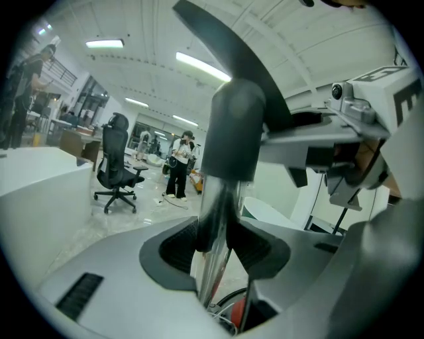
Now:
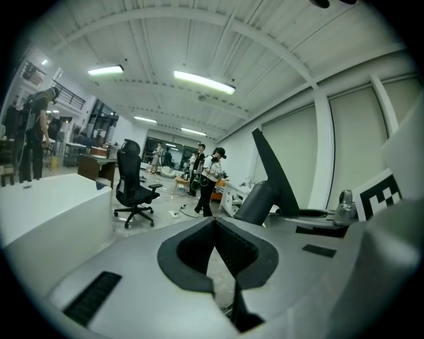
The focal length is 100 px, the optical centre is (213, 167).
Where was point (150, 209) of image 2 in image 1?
[132, 195]
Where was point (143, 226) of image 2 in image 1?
[124, 212]
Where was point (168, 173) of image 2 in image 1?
[154, 161]
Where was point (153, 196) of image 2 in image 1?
[137, 180]
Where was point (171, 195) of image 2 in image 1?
[156, 184]
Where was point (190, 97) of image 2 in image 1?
[187, 84]
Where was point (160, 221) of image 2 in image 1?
[143, 208]
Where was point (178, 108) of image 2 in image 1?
[173, 94]
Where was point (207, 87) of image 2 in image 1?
[207, 75]
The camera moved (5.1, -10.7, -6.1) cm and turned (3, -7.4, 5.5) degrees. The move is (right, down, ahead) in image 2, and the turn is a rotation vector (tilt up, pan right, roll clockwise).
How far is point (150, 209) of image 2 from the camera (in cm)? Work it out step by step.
Same point in image 1: (132, 195)
Lens distortion: too large to triangulate
Depth ≈ 151.3 cm
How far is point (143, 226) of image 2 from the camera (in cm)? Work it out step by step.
Same point in image 1: (124, 212)
Lens distortion: too large to triangulate
Depth ≈ 114.1 cm
